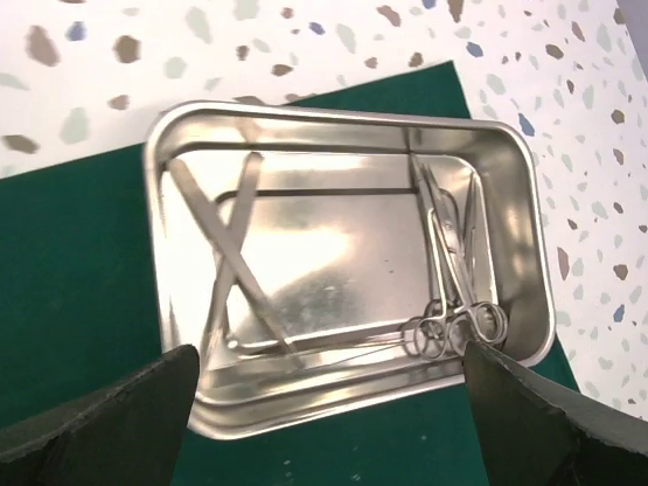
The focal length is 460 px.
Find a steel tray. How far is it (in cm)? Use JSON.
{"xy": [334, 250], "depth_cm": 28.6}
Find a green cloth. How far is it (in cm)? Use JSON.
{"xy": [389, 476], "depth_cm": 28.5}
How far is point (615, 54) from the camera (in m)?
0.439
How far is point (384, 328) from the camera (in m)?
0.295
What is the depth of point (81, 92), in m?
0.234
